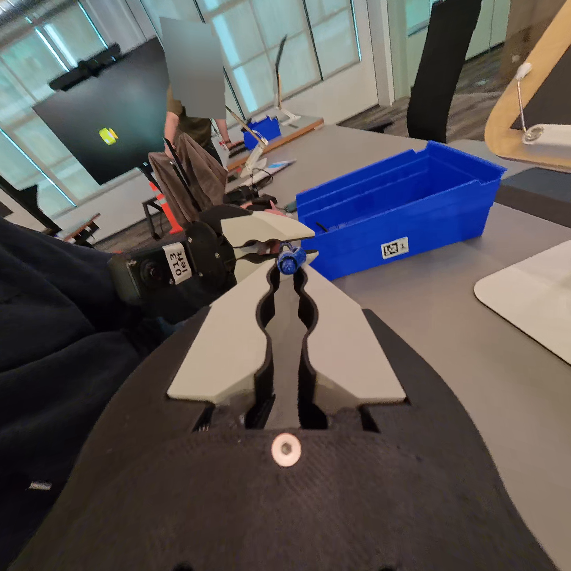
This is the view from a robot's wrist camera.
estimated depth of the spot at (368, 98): 4.4 m
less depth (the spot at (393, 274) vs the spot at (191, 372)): The spot at (191, 372)
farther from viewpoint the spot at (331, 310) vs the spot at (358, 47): The spot at (358, 47)
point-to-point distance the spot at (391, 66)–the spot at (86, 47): 4.7 m
